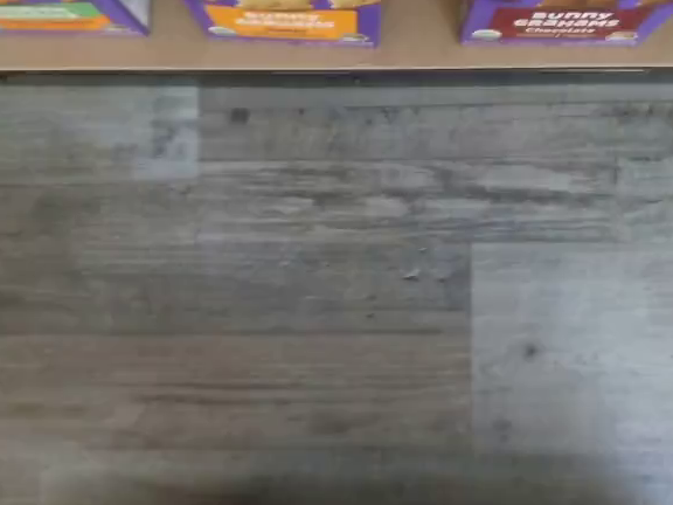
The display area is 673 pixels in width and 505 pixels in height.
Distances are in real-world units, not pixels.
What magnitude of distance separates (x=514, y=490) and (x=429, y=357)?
5.40 inches

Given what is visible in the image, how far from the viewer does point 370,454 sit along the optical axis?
0.625m

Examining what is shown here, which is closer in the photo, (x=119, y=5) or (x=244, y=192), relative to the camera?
(x=119, y=5)

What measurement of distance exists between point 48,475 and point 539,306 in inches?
18.27

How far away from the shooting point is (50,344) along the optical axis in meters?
0.640

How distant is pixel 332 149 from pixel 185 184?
13.7 centimetres

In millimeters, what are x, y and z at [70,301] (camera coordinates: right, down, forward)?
(-241, 44, 640)

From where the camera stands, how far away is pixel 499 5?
0.477 metres

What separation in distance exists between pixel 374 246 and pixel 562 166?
18.0 cm

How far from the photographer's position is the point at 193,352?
2.081ft

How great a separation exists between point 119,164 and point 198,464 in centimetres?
28.0

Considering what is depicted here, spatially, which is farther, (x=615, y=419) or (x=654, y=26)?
(x=615, y=419)

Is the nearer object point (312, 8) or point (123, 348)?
point (312, 8)

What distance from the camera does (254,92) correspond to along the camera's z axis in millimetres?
639

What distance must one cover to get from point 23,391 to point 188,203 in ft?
0.739

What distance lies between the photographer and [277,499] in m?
0.628

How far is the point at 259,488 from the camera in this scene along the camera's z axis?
2.062 feet

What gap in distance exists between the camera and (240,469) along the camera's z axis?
0.630 m

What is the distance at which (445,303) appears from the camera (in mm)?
626

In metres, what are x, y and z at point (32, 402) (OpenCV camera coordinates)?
(-0.275, 0.136, 0.639)

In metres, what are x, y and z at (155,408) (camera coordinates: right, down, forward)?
(-0.163, 0.140, 0.634)
